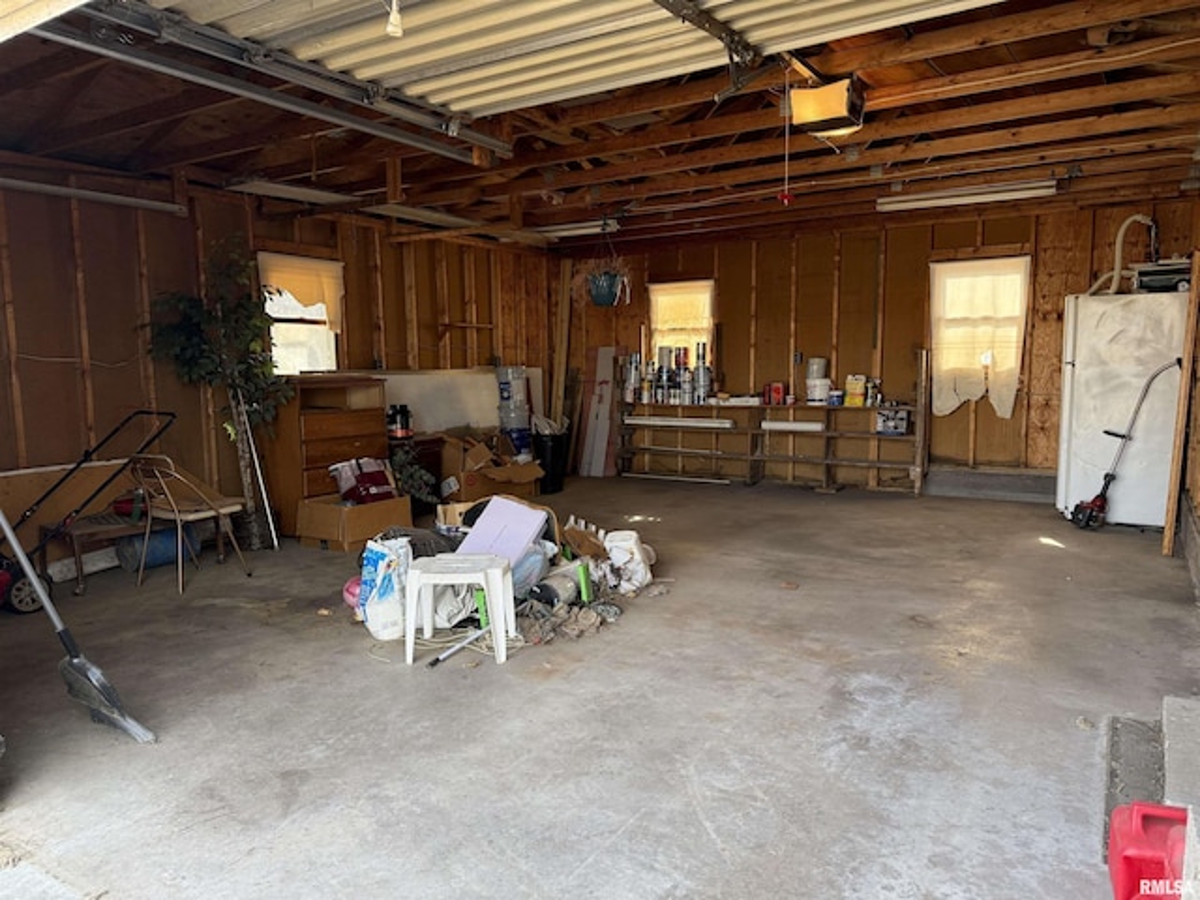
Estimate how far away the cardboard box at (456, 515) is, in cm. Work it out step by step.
Opposite edges: (438, 505), (475, 506)
Actual size ~ 24.9 cm
Size in the image = sqrt((475 - 438)**2 + (506 - 505)**2) = 37 px
Focal length ~ 780 px
Distance from the camera = focal length * actual size / size in the image = 780 * 24.9 / 37 = 524.9 cm
